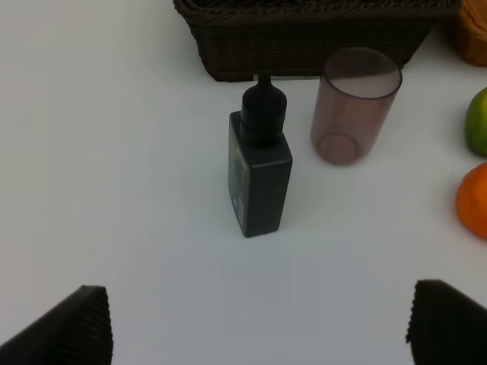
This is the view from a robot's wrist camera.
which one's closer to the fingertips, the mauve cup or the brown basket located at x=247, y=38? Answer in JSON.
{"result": "mauve cup"}

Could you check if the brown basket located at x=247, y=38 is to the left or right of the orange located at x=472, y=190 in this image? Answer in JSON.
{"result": "left"}

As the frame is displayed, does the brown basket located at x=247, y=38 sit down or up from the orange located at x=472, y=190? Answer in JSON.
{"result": "up"}

